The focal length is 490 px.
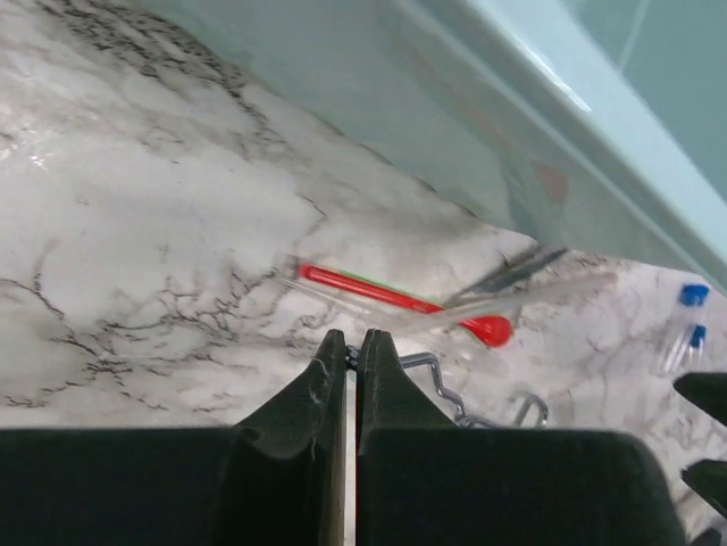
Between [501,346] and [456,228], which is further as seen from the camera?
[501,346]

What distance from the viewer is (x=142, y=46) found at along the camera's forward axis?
0.571 ft

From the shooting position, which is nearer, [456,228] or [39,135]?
[39,135]

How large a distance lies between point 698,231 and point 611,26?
19.9cm

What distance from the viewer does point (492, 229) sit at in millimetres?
276

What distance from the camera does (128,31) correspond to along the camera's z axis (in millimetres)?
171

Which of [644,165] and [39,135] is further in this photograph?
[39,135]

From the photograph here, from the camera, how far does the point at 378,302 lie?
241 mm

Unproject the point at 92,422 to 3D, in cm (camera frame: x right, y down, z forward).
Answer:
(-9.9, 5.5, 18.3)

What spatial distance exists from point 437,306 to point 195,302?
0.120 meters

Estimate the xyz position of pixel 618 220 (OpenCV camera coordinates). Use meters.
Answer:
(0.075, -0.016, 0.141)

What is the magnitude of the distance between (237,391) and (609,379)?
0.288 m

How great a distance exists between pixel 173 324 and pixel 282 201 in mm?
66

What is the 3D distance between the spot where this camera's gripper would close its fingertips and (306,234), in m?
0.081

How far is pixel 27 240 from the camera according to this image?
0.541ft

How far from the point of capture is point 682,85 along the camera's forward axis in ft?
0.724

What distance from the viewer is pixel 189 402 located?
0.657 ft

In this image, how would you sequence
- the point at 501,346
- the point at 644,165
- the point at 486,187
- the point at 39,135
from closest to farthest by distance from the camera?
1. the point at 644,165
2. the point at 39,135
3. the point at 486,187
4. the point at 501,346

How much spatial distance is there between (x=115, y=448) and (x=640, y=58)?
0.289 metres

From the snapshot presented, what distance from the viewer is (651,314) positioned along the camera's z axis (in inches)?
15.12

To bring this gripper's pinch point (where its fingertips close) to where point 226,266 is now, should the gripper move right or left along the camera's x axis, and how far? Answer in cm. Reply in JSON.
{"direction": "left", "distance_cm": 5.4}

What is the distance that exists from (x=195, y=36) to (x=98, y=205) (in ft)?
0.230

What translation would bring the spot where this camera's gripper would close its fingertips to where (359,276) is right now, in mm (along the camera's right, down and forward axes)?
(-1, -19, 85)

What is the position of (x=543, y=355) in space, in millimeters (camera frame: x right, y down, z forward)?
(119, 54, 317)

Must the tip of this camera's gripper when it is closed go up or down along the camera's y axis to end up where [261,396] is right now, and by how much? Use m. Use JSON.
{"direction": "down", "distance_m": 0.033}

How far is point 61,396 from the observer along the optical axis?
0.578 feet

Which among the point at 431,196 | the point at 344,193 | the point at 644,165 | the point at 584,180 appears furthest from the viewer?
the point at 431,196
